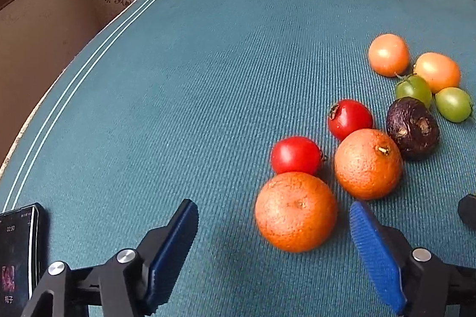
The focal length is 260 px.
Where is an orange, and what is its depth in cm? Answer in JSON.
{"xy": [295, 211], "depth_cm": 11.2}
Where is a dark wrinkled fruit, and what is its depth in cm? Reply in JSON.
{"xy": [410, 125], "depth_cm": 14.6}
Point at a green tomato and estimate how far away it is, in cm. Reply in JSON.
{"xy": [453, 102], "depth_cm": 16.4}
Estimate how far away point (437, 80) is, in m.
0.179
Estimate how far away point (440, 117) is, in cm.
18.1
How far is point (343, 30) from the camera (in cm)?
26.5
